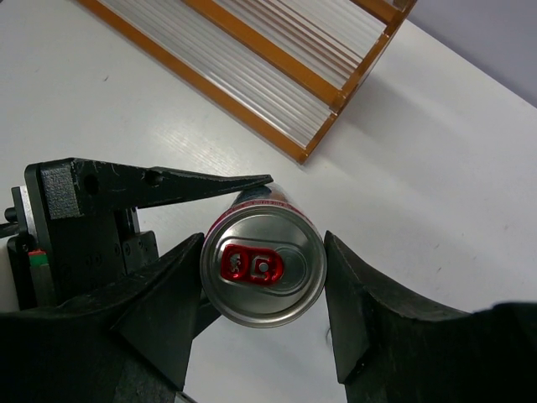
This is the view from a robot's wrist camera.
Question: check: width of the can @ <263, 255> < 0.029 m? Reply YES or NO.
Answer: NO

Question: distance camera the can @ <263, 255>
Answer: ~0.128 m

